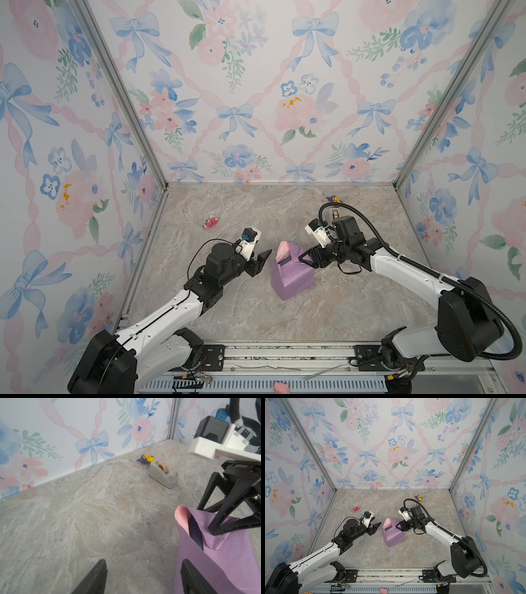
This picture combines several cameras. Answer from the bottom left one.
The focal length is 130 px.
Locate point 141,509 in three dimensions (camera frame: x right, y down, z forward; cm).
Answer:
(3.6, 3.8, 38.2)

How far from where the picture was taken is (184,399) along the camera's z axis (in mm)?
660

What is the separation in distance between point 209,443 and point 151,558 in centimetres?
24.2

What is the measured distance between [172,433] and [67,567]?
827mm

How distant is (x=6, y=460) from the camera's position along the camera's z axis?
42.5 cm

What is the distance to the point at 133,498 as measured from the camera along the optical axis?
0.416 meters

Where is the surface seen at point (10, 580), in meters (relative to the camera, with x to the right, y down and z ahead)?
(-0.231, 0.152, 0.277)

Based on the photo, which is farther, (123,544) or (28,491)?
(28,491)

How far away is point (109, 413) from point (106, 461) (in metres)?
0.186

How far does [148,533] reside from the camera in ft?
1.071

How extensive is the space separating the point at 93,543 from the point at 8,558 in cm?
17.8

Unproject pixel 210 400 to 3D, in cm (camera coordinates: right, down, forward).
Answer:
(39.2, -43.7, 56.2)

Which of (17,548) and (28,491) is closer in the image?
(17,548)

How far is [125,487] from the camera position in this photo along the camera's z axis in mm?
455

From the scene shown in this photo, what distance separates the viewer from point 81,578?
268 millimetres

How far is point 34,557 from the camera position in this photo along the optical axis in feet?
0.998

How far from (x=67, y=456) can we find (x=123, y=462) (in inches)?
8.60

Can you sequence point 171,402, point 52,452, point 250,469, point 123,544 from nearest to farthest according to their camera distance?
1. point 250,469
2. point 123,544
3. point 52,452
4. point 171,402

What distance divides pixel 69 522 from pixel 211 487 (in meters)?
0.354

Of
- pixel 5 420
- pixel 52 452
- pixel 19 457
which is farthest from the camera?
pixel 52 452

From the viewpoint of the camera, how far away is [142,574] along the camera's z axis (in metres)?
0.262

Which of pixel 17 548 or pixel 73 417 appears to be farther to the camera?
pixel 73 417

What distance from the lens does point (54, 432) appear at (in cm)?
45.7
